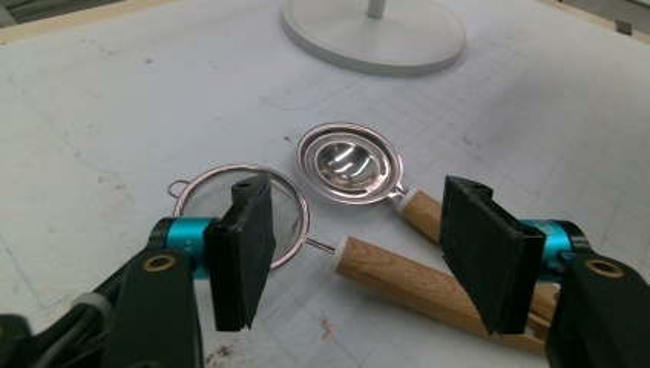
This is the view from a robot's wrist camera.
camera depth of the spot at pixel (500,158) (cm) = 26
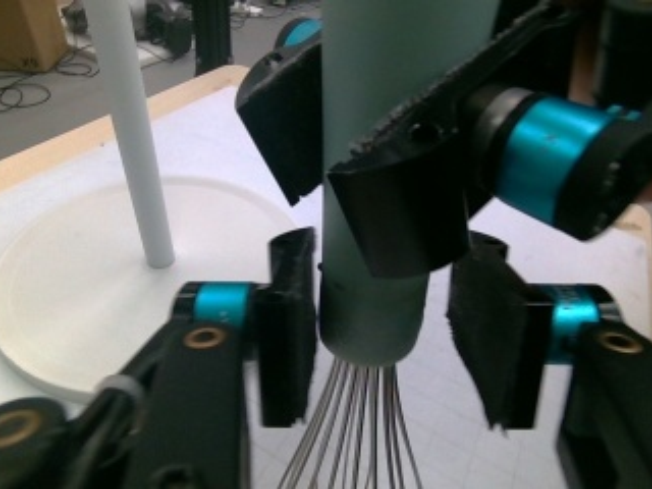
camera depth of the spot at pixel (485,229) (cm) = 40
